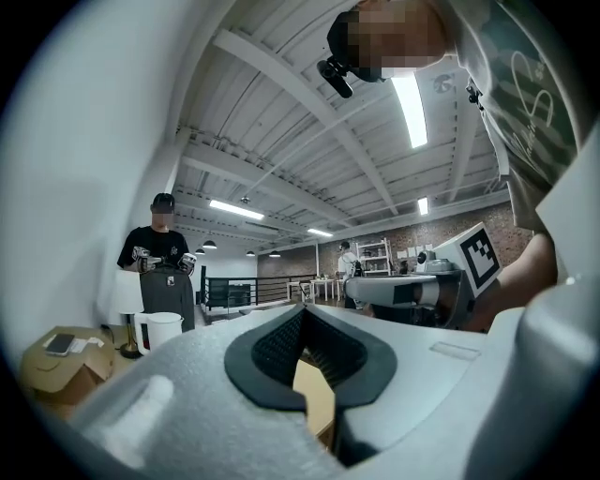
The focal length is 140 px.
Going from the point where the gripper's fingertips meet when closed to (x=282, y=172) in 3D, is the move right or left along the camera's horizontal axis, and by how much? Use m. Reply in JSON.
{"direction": "left", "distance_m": 0.368}

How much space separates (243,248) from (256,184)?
4374 millimetres

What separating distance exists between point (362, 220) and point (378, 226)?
0.626 metres

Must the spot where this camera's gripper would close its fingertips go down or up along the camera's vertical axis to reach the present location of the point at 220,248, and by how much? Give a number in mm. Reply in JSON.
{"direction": "down", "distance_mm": 442}

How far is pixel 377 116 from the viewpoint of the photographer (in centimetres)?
136.5

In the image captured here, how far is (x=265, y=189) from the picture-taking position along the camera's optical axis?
2.542m

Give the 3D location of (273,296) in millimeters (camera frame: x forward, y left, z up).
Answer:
(5455, 1145, -2440)

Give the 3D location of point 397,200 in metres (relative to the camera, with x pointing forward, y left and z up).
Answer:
(3.566, -2.786, 1.065)

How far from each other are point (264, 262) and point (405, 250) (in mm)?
5595

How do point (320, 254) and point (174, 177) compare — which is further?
point (320, 254)

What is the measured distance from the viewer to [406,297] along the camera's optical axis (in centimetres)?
11.6

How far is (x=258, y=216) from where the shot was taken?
309.8 centimetres

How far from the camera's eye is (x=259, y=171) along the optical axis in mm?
2374

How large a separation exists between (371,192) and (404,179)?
854 mm

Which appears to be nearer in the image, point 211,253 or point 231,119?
point 231,119

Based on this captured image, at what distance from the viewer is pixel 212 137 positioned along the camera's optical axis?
5.185 ft

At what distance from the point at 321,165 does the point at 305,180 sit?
545 millimetres

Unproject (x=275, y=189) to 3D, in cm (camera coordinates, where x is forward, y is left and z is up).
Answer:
(258.4, 49.7, 89.5)

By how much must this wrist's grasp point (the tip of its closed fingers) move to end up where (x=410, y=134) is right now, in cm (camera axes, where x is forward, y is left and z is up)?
(93.3, -110.3, 110.3)

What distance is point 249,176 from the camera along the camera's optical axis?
2.213 meters

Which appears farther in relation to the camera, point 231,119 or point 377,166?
point 377,166

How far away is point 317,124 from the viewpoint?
1.602 m

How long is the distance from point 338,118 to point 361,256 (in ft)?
14.248

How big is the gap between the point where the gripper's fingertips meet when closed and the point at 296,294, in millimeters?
5379

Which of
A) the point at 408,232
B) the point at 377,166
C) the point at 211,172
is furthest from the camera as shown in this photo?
the point at 408,232

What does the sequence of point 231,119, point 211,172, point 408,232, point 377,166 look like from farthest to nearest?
point 408,232, point 377,166, point 211,172, point 231,119

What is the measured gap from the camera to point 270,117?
147.6 centimetres
